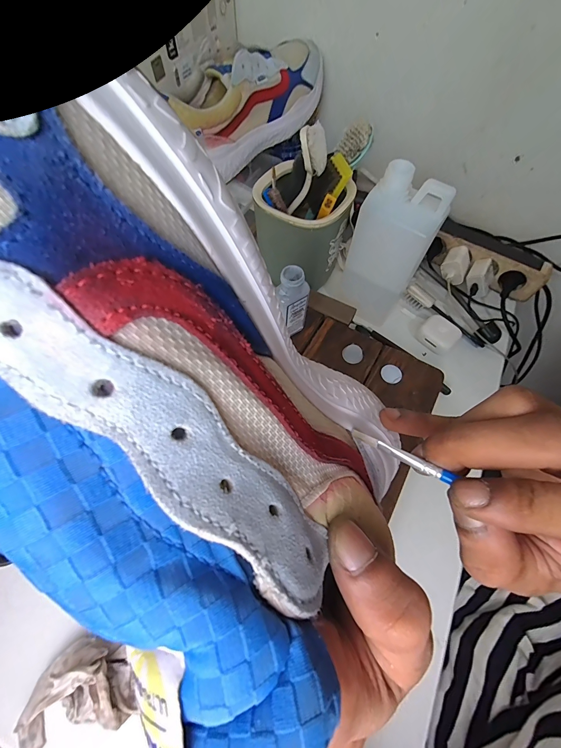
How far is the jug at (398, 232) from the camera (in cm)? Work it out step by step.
Edges: (435, 179), (359, 315)
Real size across the view ≈ 20.5 cm
Apparent size = √((435 - 359)² + (315 - 179)²) = 156 px
Focal length ≈ 310 px
Distance = focal length · real size / apparent size = 310 · 20.5 / 156 = 40.7 cm
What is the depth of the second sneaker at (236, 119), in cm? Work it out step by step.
Edges: (197, 139), (319, 49)
Real size across the view ≈ 21.7 cm
Apparent size = √((319 - 197)² + (139 - 49)²) = 152 px
Distance = focal length · real size / apparent size = 310 · 21.7 / 152 = 44.3 cm
